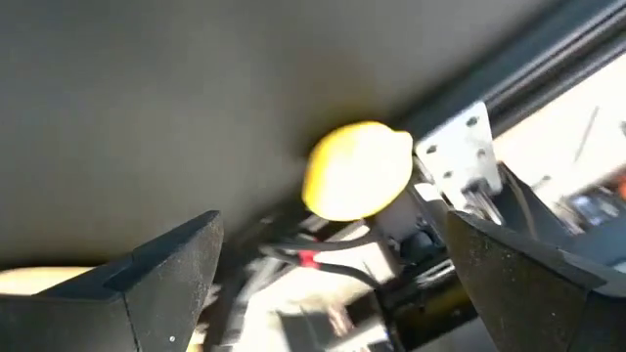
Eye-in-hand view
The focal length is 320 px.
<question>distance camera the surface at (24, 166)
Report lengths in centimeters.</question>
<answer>13.9 centimeters</answer>
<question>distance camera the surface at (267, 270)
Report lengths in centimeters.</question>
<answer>24.8 centimeters</answer>
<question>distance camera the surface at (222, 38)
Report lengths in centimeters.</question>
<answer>12.8 centimeters</answer>
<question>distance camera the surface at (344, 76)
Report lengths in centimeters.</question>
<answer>16.8 centimeters</answer>
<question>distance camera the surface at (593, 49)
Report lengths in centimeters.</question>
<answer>21.1 centimeters</answer>
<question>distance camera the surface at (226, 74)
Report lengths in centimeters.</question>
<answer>14.2 centimeters</answer>
